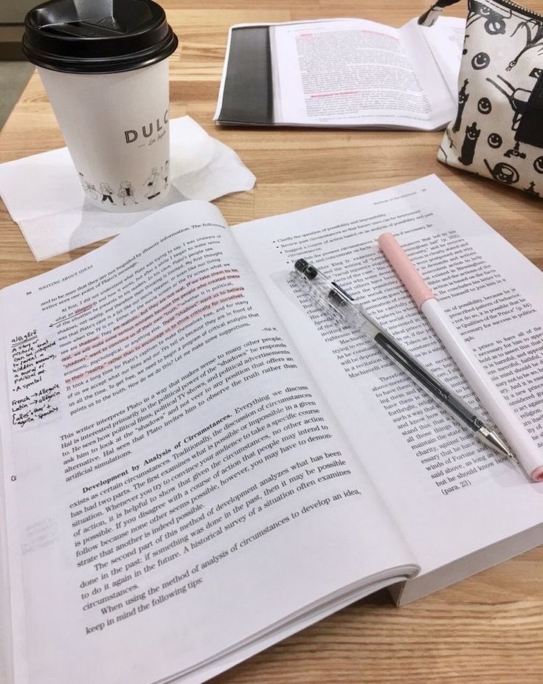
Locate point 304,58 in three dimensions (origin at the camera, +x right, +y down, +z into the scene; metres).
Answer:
(0.04, -0.39, 0.72)

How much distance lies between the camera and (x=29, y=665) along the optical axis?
0.83 ft

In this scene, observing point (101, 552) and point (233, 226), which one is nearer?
point (101, 552)

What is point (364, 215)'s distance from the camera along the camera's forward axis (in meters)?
0.51

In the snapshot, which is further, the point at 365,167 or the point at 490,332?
the point at 365,167

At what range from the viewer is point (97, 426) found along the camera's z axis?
13.5 inches

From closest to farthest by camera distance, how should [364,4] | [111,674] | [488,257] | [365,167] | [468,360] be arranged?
[111,674] < [468,360] < [488,257] < [365,167] < [364,4]

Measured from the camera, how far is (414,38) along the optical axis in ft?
2.41

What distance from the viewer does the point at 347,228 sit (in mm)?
494

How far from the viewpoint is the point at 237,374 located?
1.12ft

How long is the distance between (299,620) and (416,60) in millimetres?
709

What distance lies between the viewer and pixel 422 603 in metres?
0.28

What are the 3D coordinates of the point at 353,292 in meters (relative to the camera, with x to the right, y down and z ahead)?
(0.07, -0.04, 0.43)

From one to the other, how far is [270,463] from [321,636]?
92mm

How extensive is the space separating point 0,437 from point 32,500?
0.19 feet

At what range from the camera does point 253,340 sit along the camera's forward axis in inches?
14.2

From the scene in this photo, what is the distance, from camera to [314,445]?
304 millimetres

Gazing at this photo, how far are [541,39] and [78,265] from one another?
0.47 m

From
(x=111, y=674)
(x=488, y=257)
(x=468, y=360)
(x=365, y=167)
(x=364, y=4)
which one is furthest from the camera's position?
(x=364, y=4)

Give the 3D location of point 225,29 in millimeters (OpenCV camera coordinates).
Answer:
(-70, -476, 799)

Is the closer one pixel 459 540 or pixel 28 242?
pixel 459 540

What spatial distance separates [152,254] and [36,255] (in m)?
0.12

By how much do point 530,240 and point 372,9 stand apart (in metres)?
0.57
